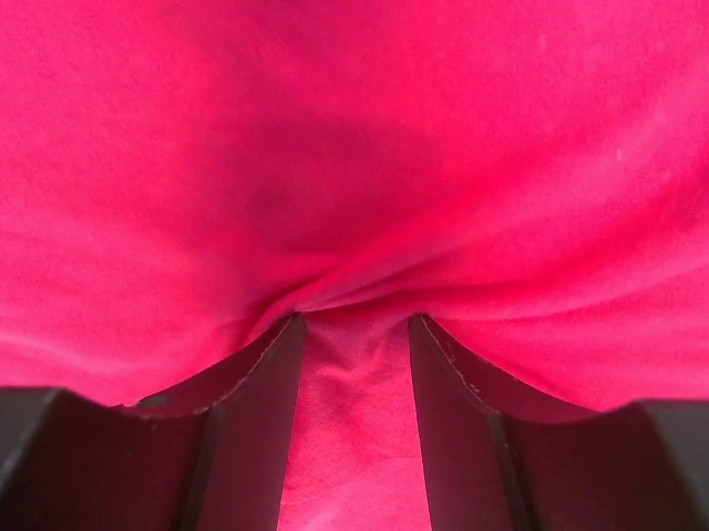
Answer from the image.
Prompt: What is the projected distance from the fingertips to the cloth at [355, 145] along the approach direction? Round it. Reply in plain English.
Response: The fingertips would draw even with the cloth at [355, 145] after a forward move of 3 cm.

